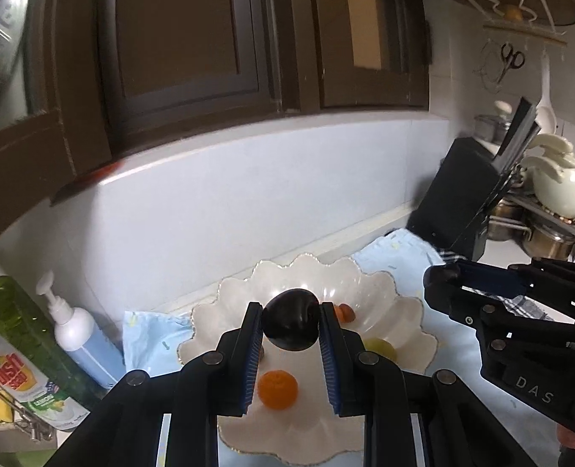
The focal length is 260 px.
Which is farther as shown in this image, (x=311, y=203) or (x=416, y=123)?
(x=416, y=123)

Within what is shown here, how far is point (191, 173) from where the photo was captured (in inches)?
10.99

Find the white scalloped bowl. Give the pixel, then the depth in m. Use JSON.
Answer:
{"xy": [382, 294], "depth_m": 0.324}

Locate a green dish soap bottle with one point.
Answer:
[18, 344]

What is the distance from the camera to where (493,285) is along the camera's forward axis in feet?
0.42

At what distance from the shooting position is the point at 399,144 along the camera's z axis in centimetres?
44.4

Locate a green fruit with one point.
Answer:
[379, 346]

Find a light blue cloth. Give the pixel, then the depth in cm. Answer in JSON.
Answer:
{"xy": [153, 331], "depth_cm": 30.5}

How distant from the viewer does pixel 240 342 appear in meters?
0.09

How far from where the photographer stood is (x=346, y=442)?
0.17 metres

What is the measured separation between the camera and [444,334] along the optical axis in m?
0.30

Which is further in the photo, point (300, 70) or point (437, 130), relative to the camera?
point (437, 130)

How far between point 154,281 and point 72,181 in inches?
6.80

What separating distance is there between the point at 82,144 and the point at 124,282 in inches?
7.08

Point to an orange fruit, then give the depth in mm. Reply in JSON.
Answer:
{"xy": [277, 389], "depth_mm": 233}

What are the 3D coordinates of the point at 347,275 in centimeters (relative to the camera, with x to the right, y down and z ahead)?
(8.5, 5.9, 35.9)

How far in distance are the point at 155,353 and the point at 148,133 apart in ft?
1.05

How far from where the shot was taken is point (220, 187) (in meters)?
0.31

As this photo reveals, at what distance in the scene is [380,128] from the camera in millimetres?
401

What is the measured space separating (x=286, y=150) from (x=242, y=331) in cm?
28.1

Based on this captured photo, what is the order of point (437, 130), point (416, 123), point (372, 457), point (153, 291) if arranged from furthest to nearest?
point (437, 130), point (416, 123), point (153, 291), point (372, 457)

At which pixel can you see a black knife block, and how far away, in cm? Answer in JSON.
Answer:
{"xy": [457, 201], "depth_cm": 39.2}

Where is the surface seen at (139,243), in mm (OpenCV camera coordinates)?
(-178, 11, 277)
